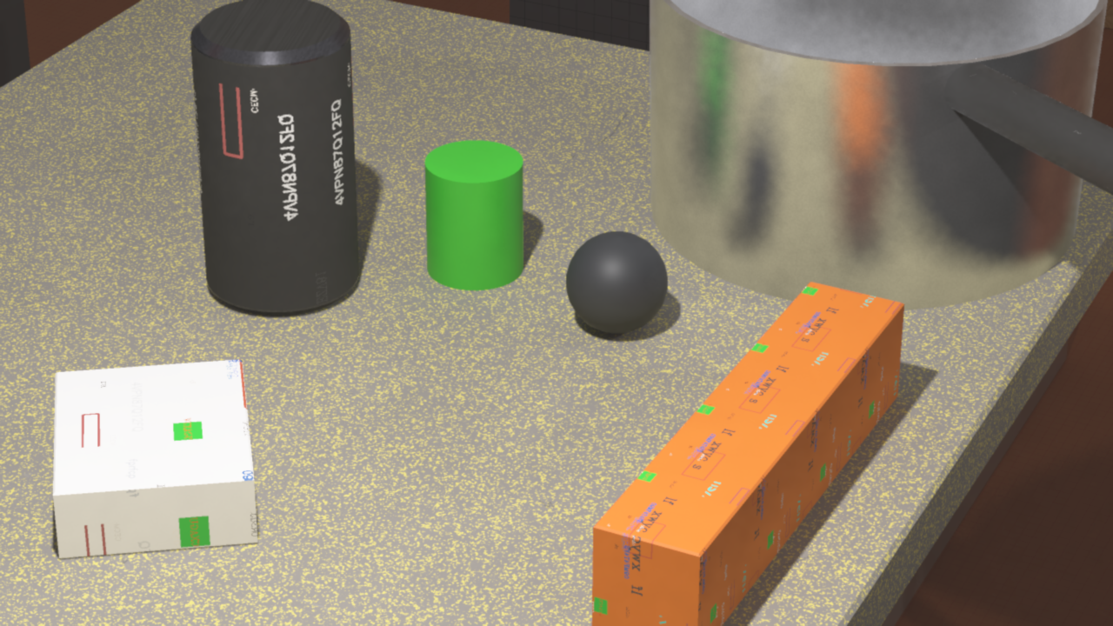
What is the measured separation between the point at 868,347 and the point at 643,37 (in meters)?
2.23

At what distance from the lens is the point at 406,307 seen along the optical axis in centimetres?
116.8

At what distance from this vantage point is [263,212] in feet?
3.71

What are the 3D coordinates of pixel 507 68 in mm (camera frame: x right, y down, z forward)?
(-25, -125, 1389)

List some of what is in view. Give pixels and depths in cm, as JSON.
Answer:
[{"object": "ball", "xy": [616, 282], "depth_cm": 112.2}]

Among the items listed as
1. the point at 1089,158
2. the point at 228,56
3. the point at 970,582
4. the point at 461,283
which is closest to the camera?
the point at 1089,158

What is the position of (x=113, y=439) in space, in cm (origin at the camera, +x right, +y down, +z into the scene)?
(-16.5, 4.7, 101.8)

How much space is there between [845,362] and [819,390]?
24 mm

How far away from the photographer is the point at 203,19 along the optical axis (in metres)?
1.13

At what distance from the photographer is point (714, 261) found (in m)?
1.19

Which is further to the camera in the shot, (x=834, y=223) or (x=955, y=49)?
(x=955, y=49)

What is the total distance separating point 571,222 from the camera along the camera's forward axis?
4.063 ft

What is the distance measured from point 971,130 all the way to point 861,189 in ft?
0.17

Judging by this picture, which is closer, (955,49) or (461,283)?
(461,283)

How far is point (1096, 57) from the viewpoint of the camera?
1178 millimetres

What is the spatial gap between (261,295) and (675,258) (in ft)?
0.61

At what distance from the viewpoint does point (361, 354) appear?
113.2 centimetres

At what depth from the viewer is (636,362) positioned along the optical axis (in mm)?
1127
